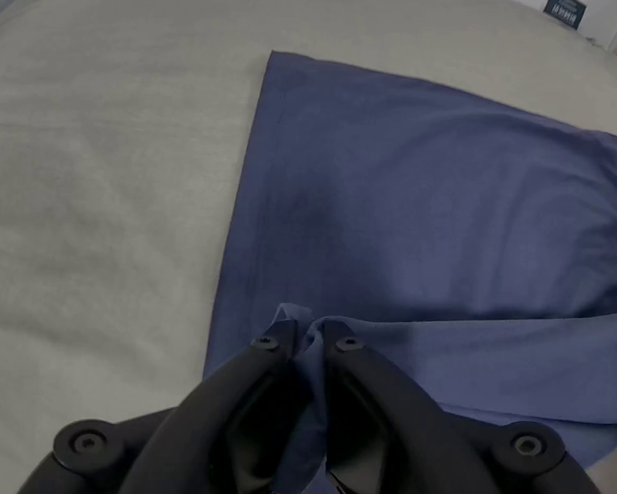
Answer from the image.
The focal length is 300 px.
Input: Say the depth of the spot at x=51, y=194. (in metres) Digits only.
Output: 0.166
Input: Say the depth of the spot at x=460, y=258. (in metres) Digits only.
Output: 0.170
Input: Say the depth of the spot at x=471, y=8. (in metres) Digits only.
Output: 0.398
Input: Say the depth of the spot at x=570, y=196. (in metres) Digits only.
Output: 0.197
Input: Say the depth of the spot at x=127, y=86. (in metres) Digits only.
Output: 0.214
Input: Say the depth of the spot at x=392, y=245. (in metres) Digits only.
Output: 0.171
